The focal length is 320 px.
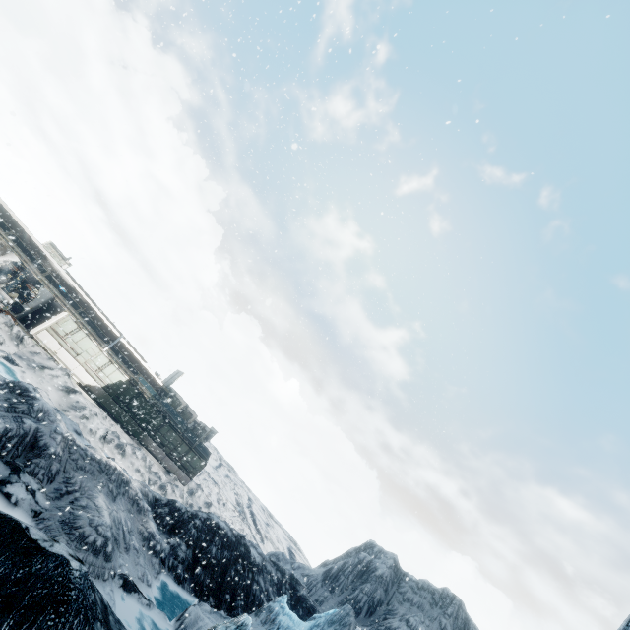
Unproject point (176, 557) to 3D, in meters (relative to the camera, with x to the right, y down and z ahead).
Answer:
(-6.93, 12.16, 15.79)

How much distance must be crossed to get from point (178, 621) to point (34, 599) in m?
8.49

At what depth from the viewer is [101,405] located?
85.4 ft

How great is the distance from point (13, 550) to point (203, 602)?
1148 centimetres

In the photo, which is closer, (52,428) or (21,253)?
(52,428)

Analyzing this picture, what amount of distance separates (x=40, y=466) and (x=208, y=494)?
29746 millimetres

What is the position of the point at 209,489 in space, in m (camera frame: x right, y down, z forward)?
(-12.66, 20.90, 37.69)

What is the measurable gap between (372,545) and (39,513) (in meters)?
37.9

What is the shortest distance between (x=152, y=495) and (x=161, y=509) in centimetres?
100

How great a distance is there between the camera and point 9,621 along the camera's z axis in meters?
5.52

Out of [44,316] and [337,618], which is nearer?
[337,618]

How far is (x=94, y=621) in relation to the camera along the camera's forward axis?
22.6ft

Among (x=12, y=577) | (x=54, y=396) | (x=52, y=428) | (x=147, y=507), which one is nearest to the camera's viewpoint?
(x=12, y=577)

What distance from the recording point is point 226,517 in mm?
36438

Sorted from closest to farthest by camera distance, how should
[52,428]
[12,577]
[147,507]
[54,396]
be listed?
[12,577]
[52,428]
[147,507]
[54,396]

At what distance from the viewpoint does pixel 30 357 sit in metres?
21.0

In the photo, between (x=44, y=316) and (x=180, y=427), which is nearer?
(x=44, y=316)

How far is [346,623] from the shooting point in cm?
1299

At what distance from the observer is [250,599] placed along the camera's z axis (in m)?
18.7

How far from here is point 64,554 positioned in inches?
278

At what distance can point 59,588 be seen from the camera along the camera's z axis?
6.49 meters

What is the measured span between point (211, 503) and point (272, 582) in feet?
42.0

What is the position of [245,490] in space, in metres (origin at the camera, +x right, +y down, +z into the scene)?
(-12.34, 31.25, 56.03)
